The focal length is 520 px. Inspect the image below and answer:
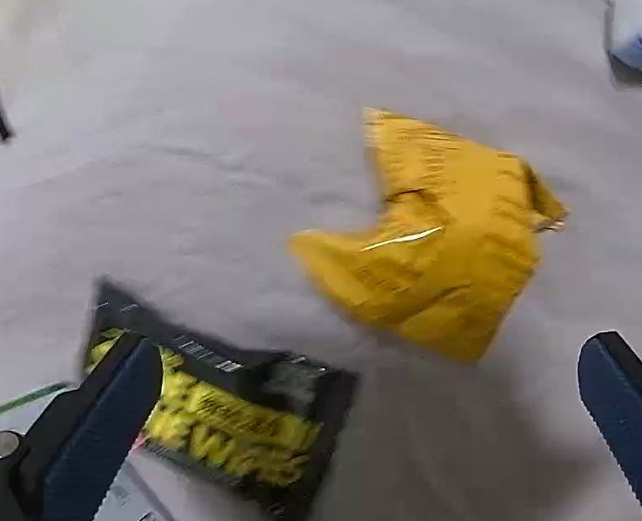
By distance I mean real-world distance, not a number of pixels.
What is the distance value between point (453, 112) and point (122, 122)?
138mm

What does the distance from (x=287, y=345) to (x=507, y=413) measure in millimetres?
90

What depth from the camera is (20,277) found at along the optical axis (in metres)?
0.228

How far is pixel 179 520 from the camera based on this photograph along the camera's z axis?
0.226 m

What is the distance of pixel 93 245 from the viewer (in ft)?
0.703

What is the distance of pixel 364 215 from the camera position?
187 millimetres

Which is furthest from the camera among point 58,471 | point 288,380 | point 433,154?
point 288,380

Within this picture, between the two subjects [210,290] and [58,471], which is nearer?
[58,471]

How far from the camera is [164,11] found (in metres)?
0.197

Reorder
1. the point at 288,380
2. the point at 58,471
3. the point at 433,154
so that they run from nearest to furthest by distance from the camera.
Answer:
the point at 58,471
the point at 433,154
the point at 288,380

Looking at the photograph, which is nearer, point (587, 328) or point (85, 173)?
point (587, 328)

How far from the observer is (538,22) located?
16.5 centimetres

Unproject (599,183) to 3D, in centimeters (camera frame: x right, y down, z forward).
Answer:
(10.2, -2.6, 16.7)

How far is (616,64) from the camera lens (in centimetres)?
16.0

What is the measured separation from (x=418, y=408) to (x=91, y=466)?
139mm

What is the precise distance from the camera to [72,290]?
0.221 metres

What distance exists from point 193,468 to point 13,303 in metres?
0.122

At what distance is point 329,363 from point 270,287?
0.122ft

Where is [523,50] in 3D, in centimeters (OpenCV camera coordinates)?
(7.5, -7.7, 16.8)

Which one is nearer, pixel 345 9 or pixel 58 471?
pixel 58 471

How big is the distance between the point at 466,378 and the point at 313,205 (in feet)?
0.288

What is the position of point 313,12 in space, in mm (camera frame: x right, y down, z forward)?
(-4, -96, 183)

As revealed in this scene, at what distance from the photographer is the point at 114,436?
0.090 metres
